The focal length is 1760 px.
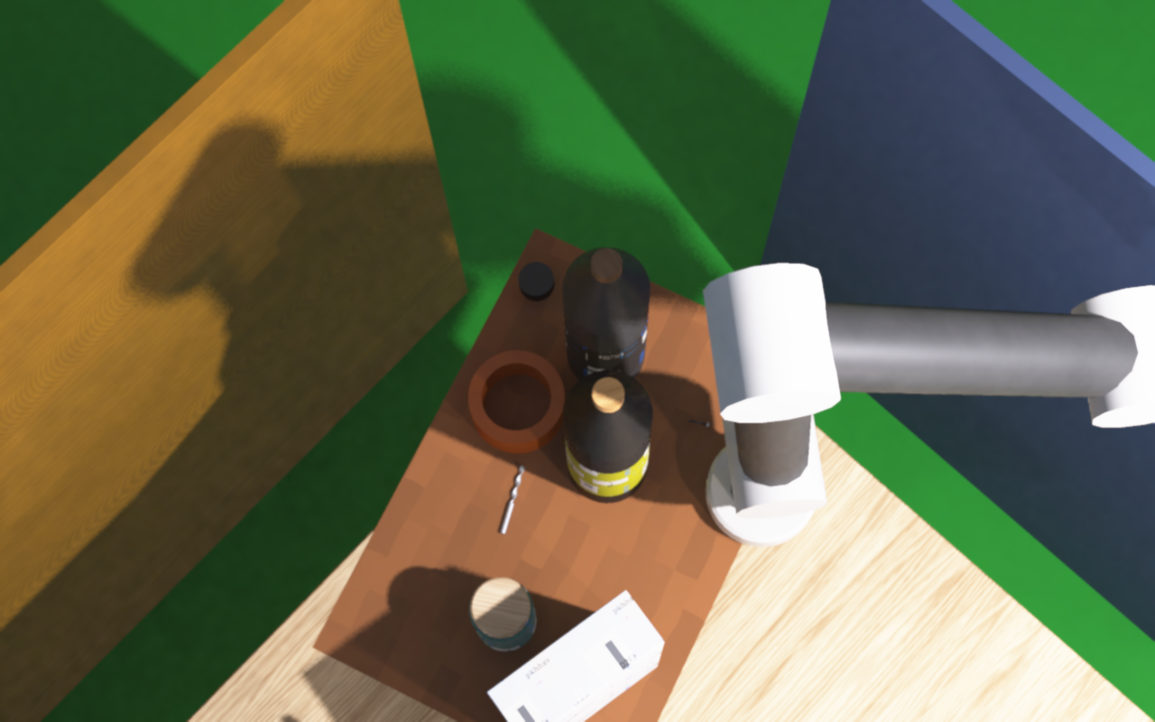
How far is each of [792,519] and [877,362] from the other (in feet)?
1.830

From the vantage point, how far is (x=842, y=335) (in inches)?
52.83

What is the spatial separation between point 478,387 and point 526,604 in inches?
10.26

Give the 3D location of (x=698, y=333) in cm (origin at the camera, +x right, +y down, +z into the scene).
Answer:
(13.7, -3.1, 198.3)

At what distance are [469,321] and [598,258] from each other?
49.05 inches

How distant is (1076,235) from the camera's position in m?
1.907

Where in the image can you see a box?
(583, 667)

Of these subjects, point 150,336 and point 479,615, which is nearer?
point 479,615

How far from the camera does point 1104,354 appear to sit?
1457 millimetres

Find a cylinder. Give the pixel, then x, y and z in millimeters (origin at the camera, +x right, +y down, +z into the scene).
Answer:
(536, 281), at (-46, -90, 1980)

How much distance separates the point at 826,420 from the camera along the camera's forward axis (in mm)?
2856

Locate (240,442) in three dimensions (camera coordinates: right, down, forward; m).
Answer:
(-0.490, 0.119, 2.556)

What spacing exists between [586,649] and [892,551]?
1.388ft

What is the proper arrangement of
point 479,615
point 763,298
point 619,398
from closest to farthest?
point 763,298 → point 619,398 → point 479,615

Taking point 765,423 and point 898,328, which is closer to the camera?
point 898,328

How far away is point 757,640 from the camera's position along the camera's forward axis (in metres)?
1.889

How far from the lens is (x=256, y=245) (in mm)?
2096

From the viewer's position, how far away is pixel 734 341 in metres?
1.320

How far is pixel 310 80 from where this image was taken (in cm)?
189.8
